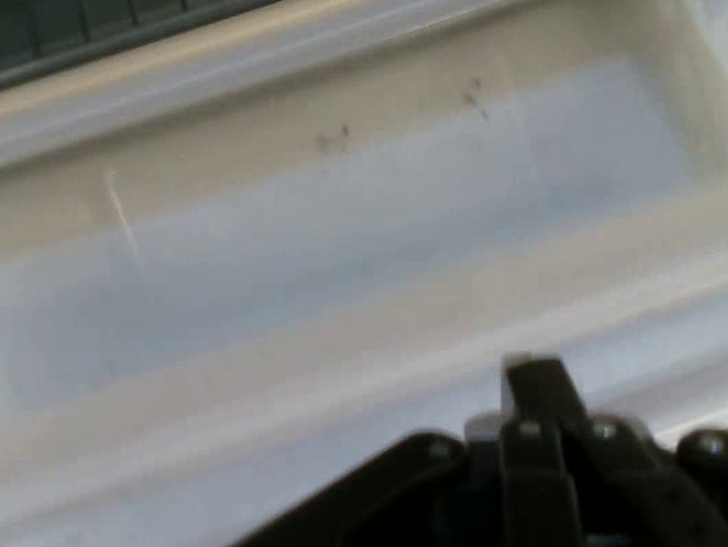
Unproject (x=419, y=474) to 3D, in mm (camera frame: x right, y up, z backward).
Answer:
(8, -30, -125)

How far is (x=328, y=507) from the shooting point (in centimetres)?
11.8

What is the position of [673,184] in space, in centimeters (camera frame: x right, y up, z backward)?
(13.1, 3.8, -35.0)

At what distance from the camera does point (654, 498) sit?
4.35 inches

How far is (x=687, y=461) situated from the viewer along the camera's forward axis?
0.132 meters

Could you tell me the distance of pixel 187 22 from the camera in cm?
37.3

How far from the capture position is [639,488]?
11.3 cm

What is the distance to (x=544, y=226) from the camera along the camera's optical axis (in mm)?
351

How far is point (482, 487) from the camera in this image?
0.130 m

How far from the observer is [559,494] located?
10.9 cm

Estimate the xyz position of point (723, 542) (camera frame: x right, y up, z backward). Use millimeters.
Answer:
(44, -33, -101)

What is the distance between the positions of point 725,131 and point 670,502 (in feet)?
0.961

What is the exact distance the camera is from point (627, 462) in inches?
4.94
